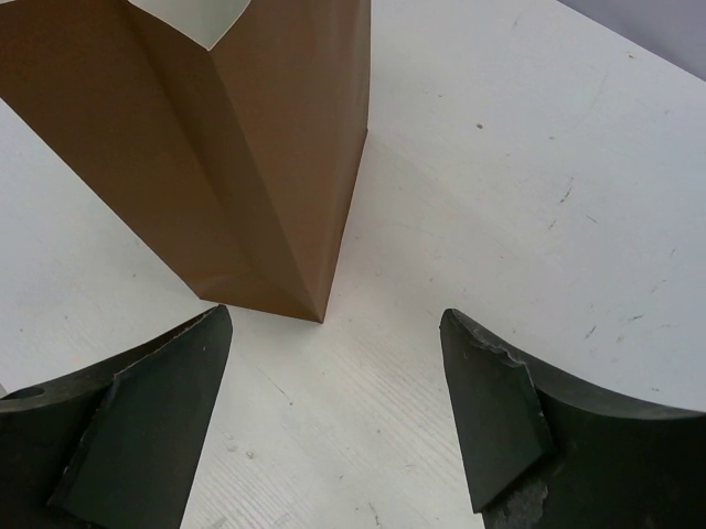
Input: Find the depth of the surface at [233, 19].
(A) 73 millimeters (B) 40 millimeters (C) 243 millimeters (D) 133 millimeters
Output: D
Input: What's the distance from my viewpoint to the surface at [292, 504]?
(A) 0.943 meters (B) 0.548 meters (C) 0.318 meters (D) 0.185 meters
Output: C
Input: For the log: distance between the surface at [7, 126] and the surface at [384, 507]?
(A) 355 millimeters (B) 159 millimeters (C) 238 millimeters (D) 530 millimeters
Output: D
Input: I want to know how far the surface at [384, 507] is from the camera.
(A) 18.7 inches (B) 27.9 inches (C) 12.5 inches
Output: C
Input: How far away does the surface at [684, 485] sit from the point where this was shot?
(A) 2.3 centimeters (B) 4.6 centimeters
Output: B
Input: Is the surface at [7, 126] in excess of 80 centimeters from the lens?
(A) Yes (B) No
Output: B
